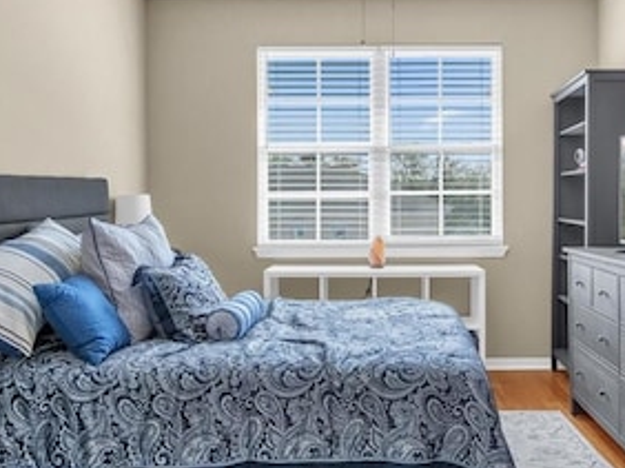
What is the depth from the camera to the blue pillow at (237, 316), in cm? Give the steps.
Opposite edges: (208, 339), (260, 294)
Actual size parallel to the image plane: about 28.2 cm
Size in the image = sqrt((260 - 208)^2 + (339 - 294)^2) = 69 px
Focal length: about 660 px
Distance = focal length * actual size / size in the image = 660 * 28.2 / 69 = 269.7 cm
